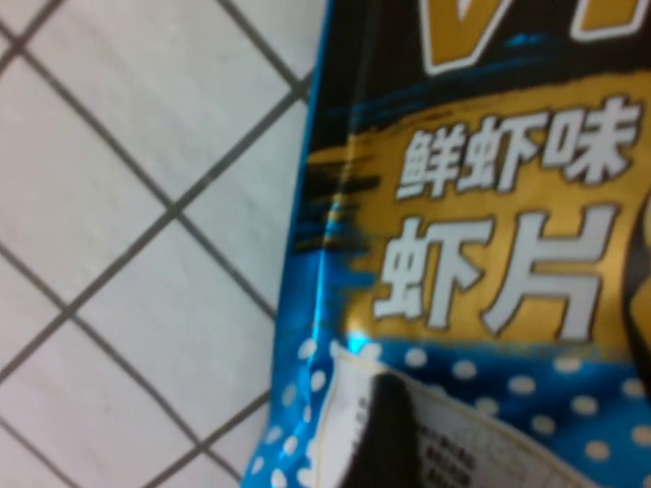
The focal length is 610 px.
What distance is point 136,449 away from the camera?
0.676 ft

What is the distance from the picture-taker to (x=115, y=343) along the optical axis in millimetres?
193

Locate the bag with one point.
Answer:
(487, 203)

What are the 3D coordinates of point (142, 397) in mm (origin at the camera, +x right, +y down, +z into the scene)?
(-56, 47, 199)

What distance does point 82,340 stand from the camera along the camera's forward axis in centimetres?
19.3

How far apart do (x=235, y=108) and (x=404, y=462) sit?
11.1 cm

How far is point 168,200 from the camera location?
0.174 meters

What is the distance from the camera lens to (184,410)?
0.199 m

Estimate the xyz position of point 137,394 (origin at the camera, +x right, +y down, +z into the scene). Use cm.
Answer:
(-5.8, 4.6, 19.9)

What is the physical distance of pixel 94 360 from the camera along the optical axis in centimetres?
19.6

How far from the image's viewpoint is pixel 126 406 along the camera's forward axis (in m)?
0.200

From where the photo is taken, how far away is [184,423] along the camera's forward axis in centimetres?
20.1
